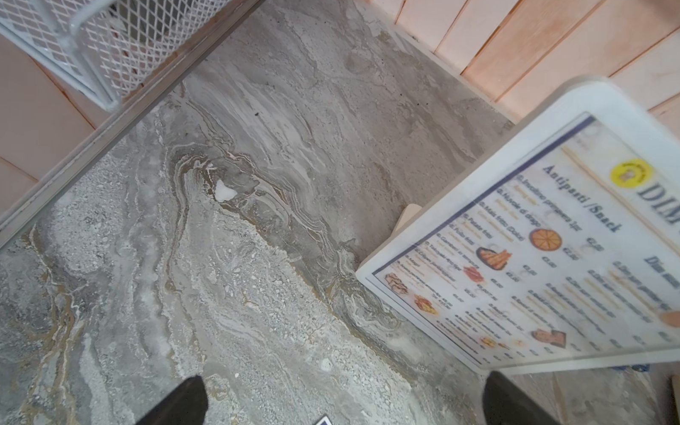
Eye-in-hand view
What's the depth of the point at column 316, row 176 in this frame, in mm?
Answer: Roughly 304 mm from the viewpoint.
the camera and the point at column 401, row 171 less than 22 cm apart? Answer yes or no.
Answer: no
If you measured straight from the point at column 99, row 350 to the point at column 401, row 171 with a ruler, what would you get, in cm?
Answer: Estimated: 31.4 cm.
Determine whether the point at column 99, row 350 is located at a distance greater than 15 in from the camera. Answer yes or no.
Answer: no
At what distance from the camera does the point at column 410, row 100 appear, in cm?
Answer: Roughly 36.5 cm.
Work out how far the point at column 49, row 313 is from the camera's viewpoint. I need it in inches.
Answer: 8.5 in, roughly.
